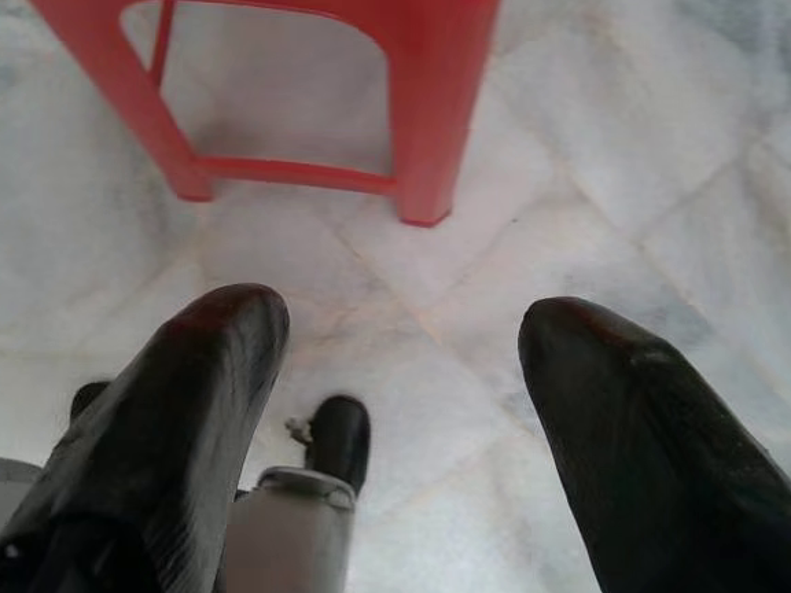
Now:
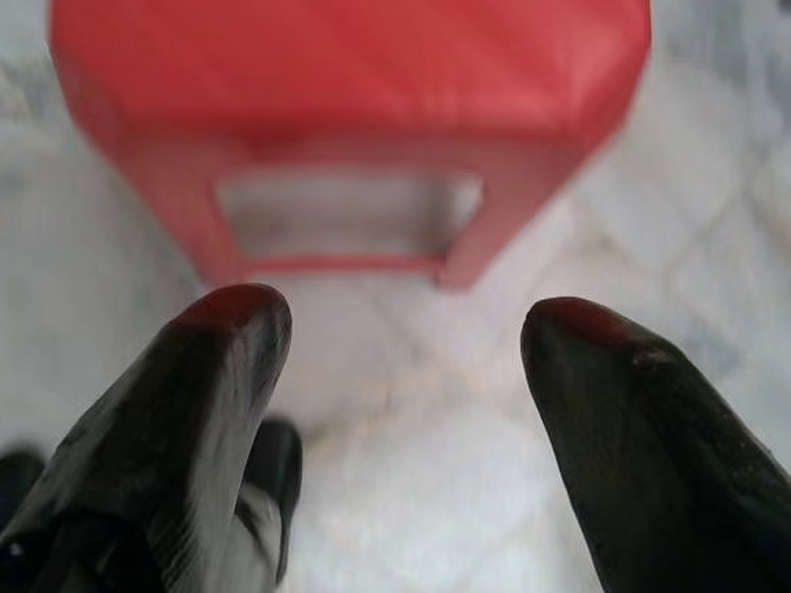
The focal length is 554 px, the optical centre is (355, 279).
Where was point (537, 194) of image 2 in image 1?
[433, 61]
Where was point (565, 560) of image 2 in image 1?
[497, 511]
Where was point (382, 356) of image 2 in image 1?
[337, 284]
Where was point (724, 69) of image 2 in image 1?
[733, 34]
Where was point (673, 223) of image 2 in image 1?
[656, 186]
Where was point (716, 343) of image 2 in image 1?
[686, 314]
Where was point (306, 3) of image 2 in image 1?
out of view
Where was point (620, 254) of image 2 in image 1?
[594, 211]
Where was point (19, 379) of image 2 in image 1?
out of view
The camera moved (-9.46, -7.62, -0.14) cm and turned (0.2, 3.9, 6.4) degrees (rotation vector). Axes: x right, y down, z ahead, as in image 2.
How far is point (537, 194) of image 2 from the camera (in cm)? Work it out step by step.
Same point in image 1: (433, 61)
Lens distortion: small
With the camera's turn undone = (433, 61) rotated by (-0.2, -3.9, -6.4) degrees = (370, 59)
Parallax in x = 370 - 537 = -167 px
Pixels from centre = 370 - 355 = 15 px
Depth = (focal length * move right - pixels from centre * move ahead) / parallax = (554 * (-9.46) - 15 * (-0.14)) / (-167) = (-5240.84 - (-2.1)) / (-167) = -5238.74 / (-167) = 31.4 cm
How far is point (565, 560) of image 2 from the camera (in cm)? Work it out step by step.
Same point in image 1: (497, 511)
Lens distortion: small
With the camera's turn undone = (497, 511) rotated by (-0.2, -3.9, -6.4) degrees = (482, 494)
Parallax in x = 482 - 565 = -83 px
Pixels from centre = 482 - 355 = 127 px
Depth = (focal length * move right - pixels from centre * move ahead) / parallax = (554 * (-9.46) - 127 * (-0.14)) / (-83) = (-5240.84 - (-17.78)) / (-83) = -5223.06 / (-83) = 62.9 cm
